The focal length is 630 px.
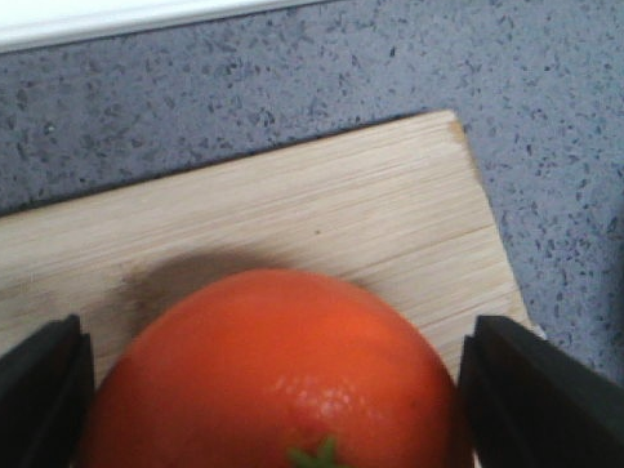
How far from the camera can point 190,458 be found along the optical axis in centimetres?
8.7

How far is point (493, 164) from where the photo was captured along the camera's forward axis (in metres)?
0.199

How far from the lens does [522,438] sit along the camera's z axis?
9.6cm

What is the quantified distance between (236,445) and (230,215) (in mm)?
73

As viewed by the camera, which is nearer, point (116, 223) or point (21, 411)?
point (21, 411)

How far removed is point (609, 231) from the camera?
0.209 m

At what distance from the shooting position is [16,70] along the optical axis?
0.155 m

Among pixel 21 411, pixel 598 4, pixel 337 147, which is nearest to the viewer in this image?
pixel 21 411

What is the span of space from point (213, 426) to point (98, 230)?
0.069m

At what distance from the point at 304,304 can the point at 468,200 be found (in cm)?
8.6

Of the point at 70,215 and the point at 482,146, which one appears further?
the point at 482,146

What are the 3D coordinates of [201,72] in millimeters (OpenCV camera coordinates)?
(-30, -44, 171)

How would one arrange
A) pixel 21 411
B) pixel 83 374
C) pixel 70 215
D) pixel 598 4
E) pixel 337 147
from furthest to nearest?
pixel 598 4
pixel 337 147
pixel 70 215
pixel 83 374
pixel 21 411

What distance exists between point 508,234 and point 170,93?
0.357 ft

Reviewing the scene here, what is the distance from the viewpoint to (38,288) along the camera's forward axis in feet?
0.444

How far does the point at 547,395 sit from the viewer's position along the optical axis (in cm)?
9.0

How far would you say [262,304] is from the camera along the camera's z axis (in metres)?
0.102

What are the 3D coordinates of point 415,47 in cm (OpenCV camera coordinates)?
(3.2, -5.8, 19.6)

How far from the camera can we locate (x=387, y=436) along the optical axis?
92mm

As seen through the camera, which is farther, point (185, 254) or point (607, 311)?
point (607, 311)

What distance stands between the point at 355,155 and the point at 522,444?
0.088 meters

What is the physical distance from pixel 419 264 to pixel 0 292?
0.101 metres

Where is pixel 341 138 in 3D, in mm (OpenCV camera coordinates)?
(8, -25, 164)
